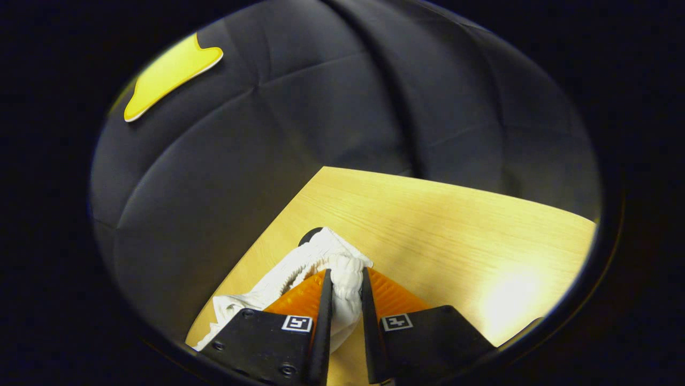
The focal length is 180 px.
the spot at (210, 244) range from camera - 23 cm
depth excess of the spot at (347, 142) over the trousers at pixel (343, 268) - 24 cm
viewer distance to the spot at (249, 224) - 29 cm
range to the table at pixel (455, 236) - 15 cm
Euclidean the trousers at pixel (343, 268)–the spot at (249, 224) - 23 cm
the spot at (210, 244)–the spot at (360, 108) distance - 44 cm
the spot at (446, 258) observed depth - 14 cm
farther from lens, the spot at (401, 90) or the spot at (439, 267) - the spot at (401, 90)
